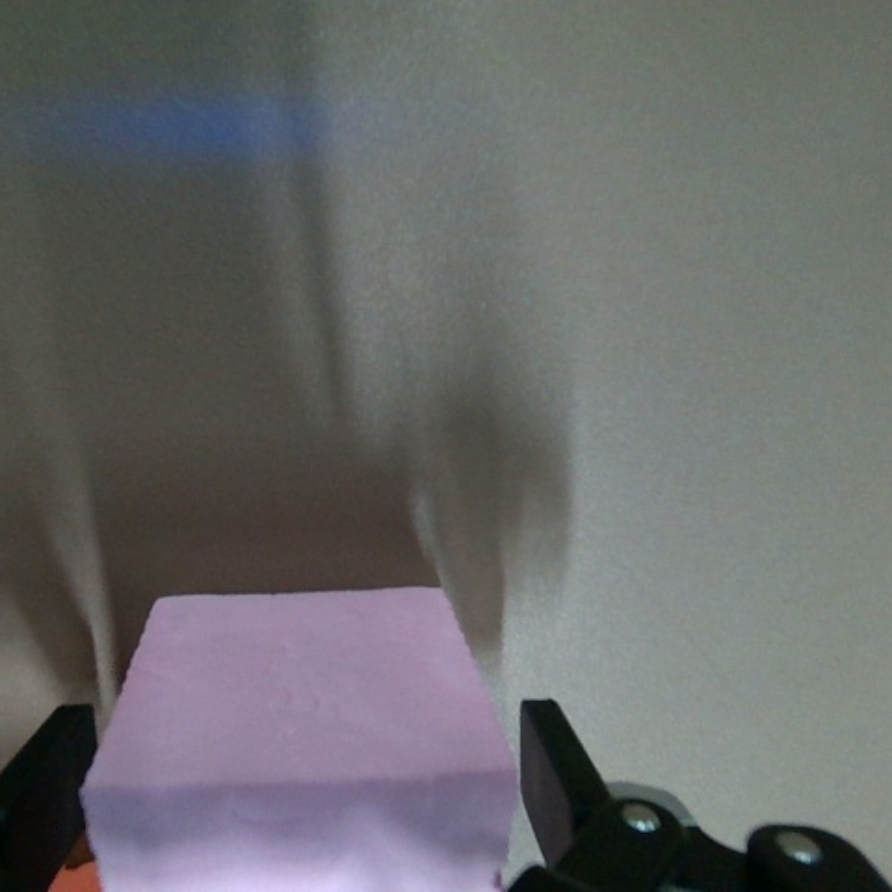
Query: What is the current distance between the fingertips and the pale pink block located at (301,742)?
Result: 52 millimeters.
